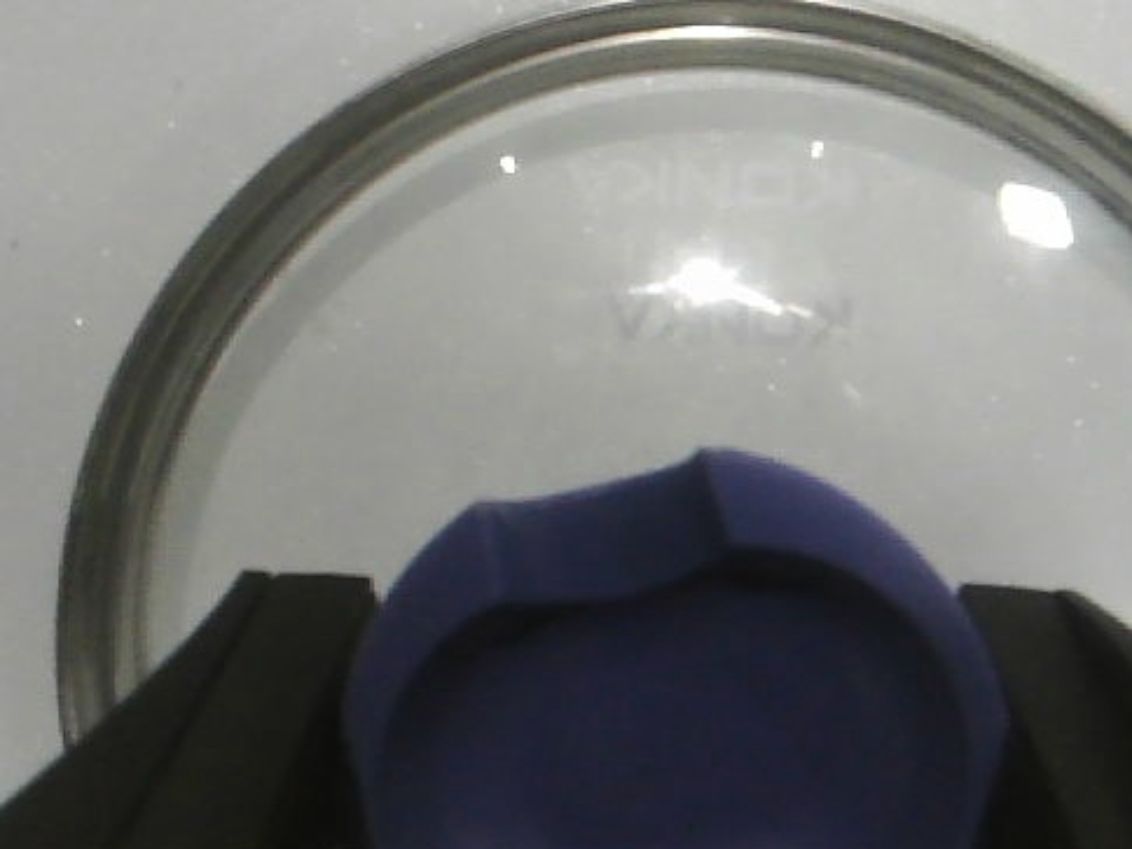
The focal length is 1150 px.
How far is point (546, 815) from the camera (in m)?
0.09
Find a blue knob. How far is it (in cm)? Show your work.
Pixel: (677, 712)
Endpoints: (347, 744), (1003, 714)
Size in the image = sqrt((1003 - 347)^2 + (744 - 714)^2) = 657 px
True size ≈ 5.2 cm
Distance from the camera = focal length * true size / size in the image = 1150 * 5.2 / 657 = 9.1 cm
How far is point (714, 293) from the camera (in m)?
0.15
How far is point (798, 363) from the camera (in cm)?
15.3
